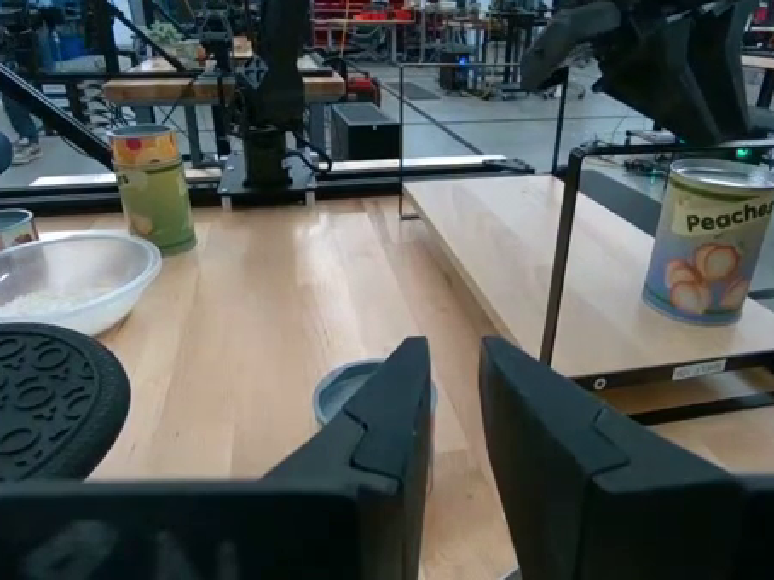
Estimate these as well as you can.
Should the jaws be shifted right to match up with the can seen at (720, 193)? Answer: Yes.
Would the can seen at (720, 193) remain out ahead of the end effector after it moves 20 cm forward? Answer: Yes.
